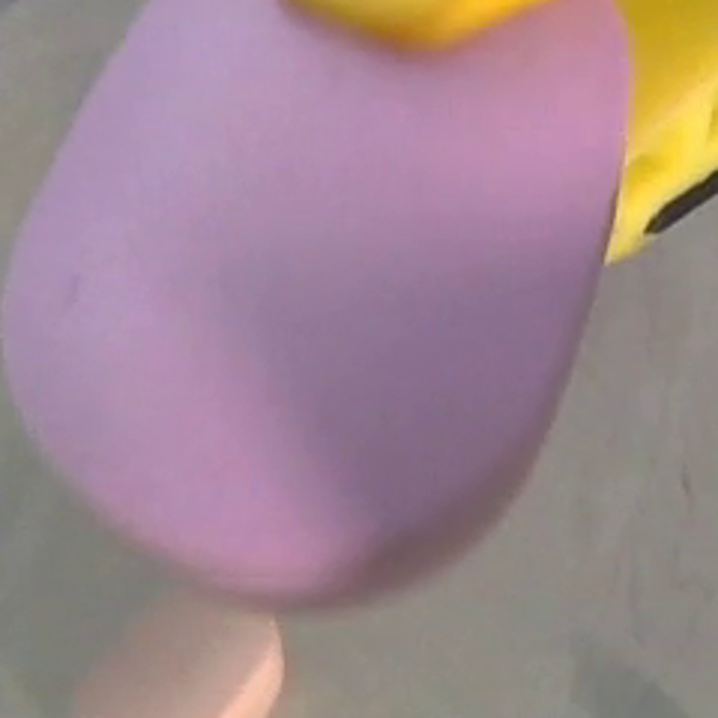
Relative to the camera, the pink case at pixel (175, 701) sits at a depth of 29.0 centimeters.
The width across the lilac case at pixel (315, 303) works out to 4.0 centimeters.
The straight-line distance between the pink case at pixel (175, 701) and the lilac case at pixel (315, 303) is 24.7 centimeters.
